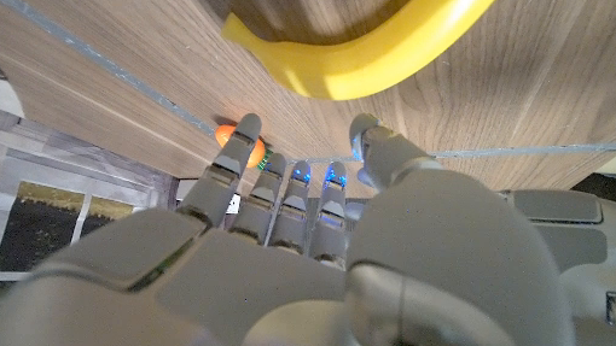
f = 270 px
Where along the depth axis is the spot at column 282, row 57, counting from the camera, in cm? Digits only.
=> 19.5
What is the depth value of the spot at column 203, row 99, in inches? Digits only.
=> 11.7
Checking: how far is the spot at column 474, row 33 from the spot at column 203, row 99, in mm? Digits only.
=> 252
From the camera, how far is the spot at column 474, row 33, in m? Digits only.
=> 0.178
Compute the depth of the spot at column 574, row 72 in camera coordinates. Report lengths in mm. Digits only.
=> 198
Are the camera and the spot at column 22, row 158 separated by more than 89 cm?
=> no
